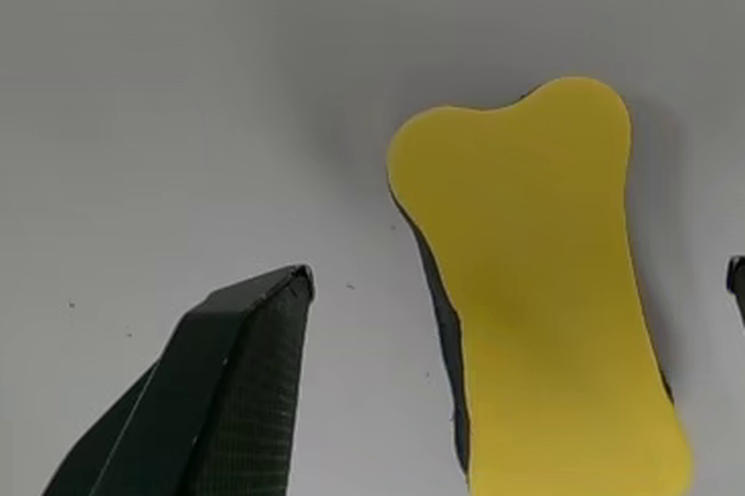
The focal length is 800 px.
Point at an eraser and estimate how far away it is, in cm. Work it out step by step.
Pixel: (539, 306)
Edges: (440, 336), (639, 290)
Span in the image = sqrt((639 - 440)^2 + (336 - 290)^2) = 204 px
Actual span ≈ 3.2 cm
Depth = focal length * actual span / span in the image = 800 * 3.2 / 204 = 12.5 cm
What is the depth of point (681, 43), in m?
0.124
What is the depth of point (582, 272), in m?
0.121
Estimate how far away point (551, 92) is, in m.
0.119
